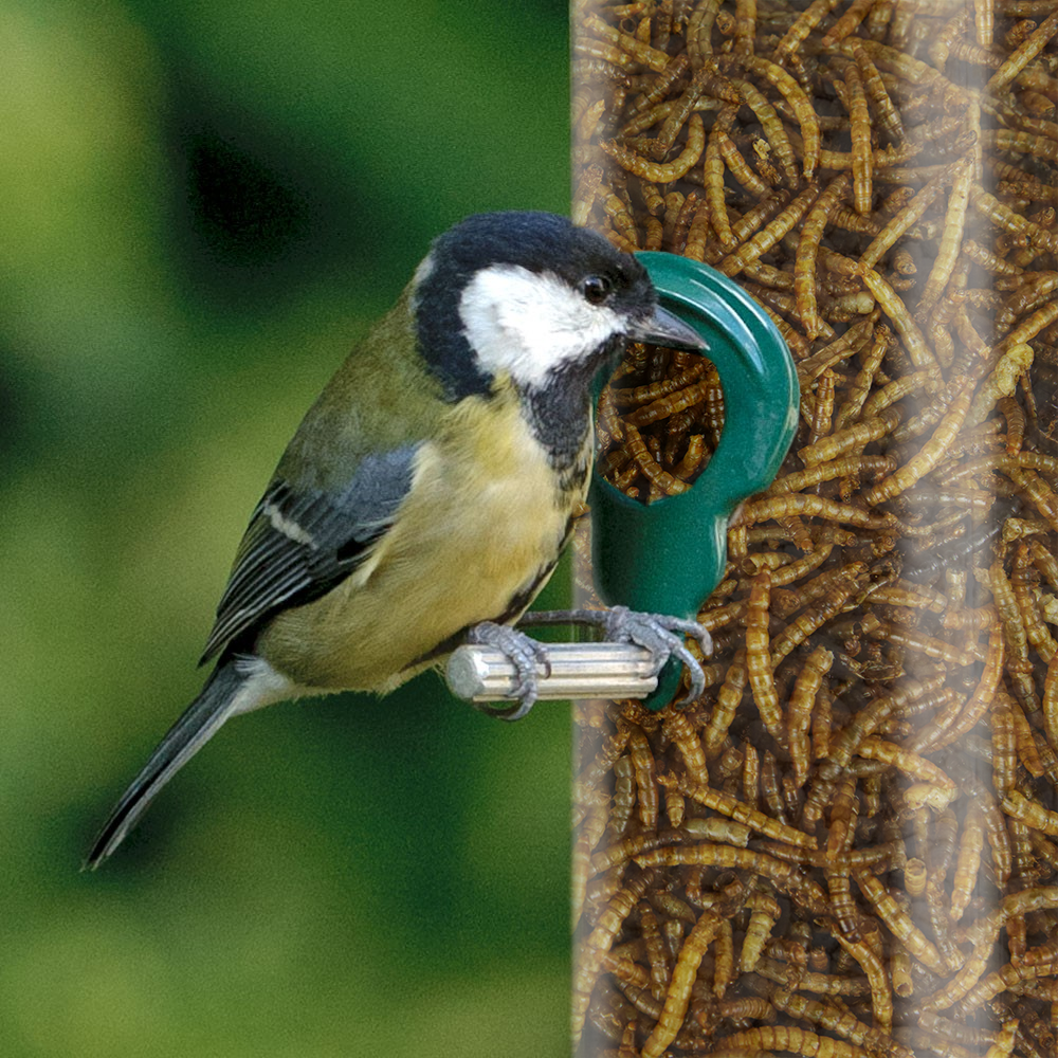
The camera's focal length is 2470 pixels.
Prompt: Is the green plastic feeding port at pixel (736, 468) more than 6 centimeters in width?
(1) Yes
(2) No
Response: 2

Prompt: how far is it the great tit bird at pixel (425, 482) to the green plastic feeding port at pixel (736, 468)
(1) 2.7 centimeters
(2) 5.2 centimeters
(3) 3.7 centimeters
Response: 2

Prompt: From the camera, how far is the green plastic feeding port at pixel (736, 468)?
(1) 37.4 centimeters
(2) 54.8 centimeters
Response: 1

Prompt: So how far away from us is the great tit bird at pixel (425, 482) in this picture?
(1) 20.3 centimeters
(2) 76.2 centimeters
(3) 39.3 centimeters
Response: 3

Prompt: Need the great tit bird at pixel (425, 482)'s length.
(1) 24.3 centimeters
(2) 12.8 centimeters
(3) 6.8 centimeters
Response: 2

